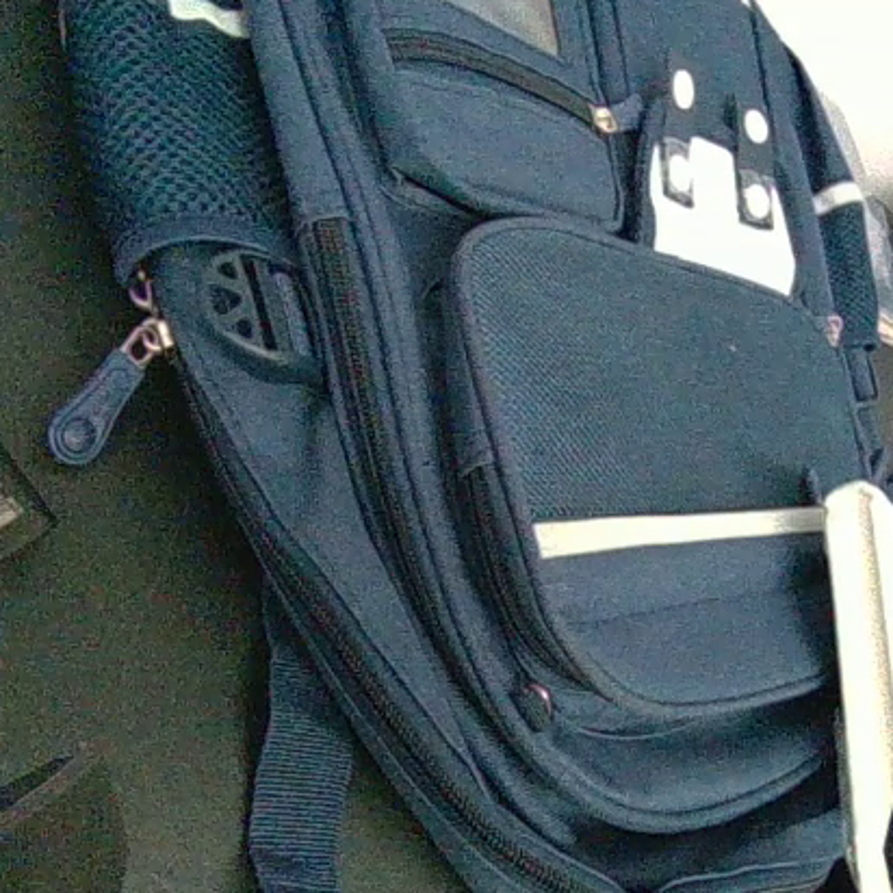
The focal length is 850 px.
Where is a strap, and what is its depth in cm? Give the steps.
Position in the image: (300, 833)
Edges: (247, 823), (340, 820)
Span in the image = √((340 - 247)² + (823 - 820)²) = 93 px
True span ≈ 2.3 cm
Distance = focal length · true span / span in the image = 850 · 2.3 / 93 = 21.0 cm
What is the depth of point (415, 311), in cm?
23.2
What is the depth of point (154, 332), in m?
0.209
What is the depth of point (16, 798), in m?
0.079
